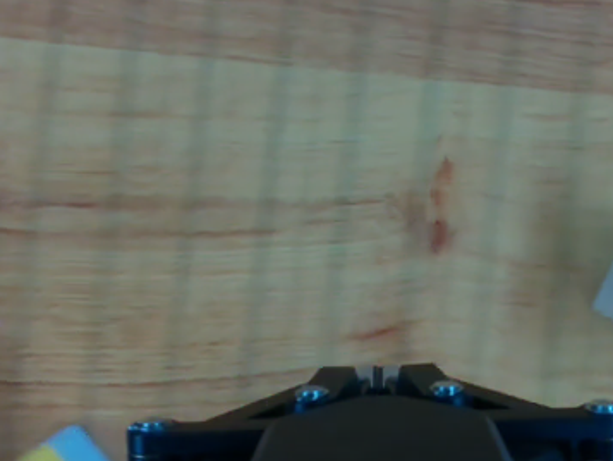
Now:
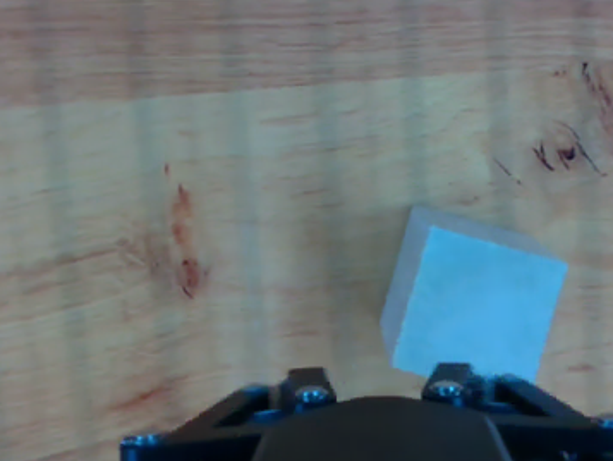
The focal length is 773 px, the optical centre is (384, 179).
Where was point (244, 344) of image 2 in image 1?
[474, 303]
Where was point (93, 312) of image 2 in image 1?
[355, 250]
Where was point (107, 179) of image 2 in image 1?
[389, 141]
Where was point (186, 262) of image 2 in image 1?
[438, 222]
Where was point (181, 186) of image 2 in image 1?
[446, 157]
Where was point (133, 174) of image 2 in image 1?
[411, 140]
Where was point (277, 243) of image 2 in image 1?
[518, 220]
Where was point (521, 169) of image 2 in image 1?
out of view
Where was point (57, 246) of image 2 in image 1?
[338, 189]
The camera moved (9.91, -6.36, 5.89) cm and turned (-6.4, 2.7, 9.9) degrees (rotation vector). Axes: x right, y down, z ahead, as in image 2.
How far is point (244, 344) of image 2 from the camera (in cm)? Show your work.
In image 1: (474, 303)
Lens distortion: small
Without the rotation = (474, 303) rotated by (6.4, -2.7, -9.9) degrees = (449, 202)
Disparity in x = 449 − 244 = 205 px
Pixels from centre = 449 − 384 = 65 px
Depth = (focal length × move right − pixels from centre × move ahead) / disparity = (773 × 9.91 − 65 × 5.89) / 205 = (7660.43 − 382.85) / 205 = 7277.58 / 205 = 35.5 cm
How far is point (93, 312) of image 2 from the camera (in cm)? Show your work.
In image 1: (355, 250)
Lens distortion: small
Without the rotation = (355, 250) rotated by (6.4, -2.7, -9.9) degrees = (324, 171)
Disparity in x = 324 − 93 = 231 px
Pixels from centre = 324 − 384 = -60 px
Depth = (focal length × move right − pixels from centre × move ahead) / disparity = (773 × 9.91 − (-60) × 5.89) / 231 = (7660.43 − (-353.4)) / 231 = 8013.83 / 231 = 34.7 cm
